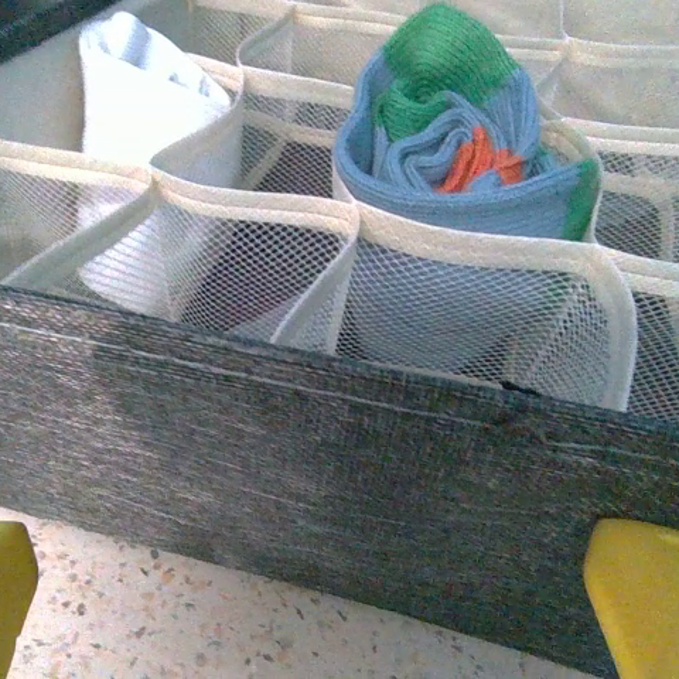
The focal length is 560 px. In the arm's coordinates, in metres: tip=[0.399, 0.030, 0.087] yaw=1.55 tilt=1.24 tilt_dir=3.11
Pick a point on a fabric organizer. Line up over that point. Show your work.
Fabric organizer: at (350, 439)
Where the gripper would land: (298, 674)
Offset right in the picture ≈ 0.007 m
Offset up in the picture ≈ 0.012 m
Picture right, in the arm's axes = (cos(yaw), sin(yaw)) = (cos(1.55), sin(1.55)) = (0.021, 1.000)
Picture up, in the arm's axes = (-sin(yaw), cos(yaw)) = (-1.000, 0.021)
Move = offset right × picture right + offset up × picture up = 0.007 × (0.021, 1.000) + 0.012 × (-1.000, 0.021) = (-0.012, 0.007) m
Goal = tip + move = (0.399, 0.030) + (-0.012, 0.007) = (0.387, 0.037) m
Length of the move = √((-0.012)² + 0.007²) = 0.014 m
Lined up to begin with (within 0.02 m)? 0.014 < 0.02, so yes
